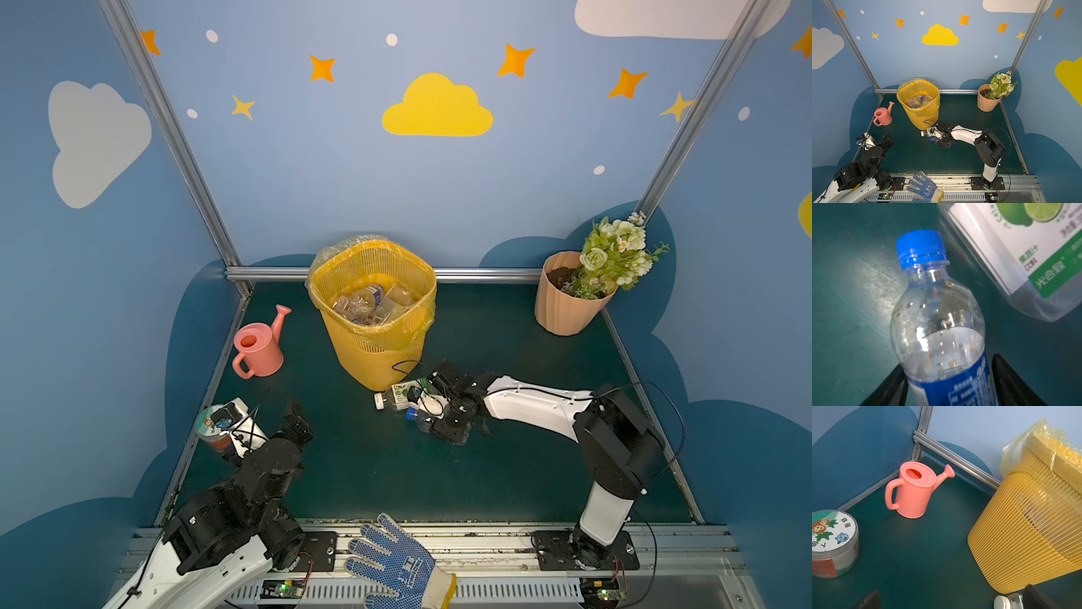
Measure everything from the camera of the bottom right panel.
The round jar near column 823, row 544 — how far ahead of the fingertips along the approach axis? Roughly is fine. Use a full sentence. Along where the gripper points, the separation between its tips and the round jar near column 823, row 544 is 11 centimeters.
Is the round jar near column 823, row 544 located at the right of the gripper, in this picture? Nope
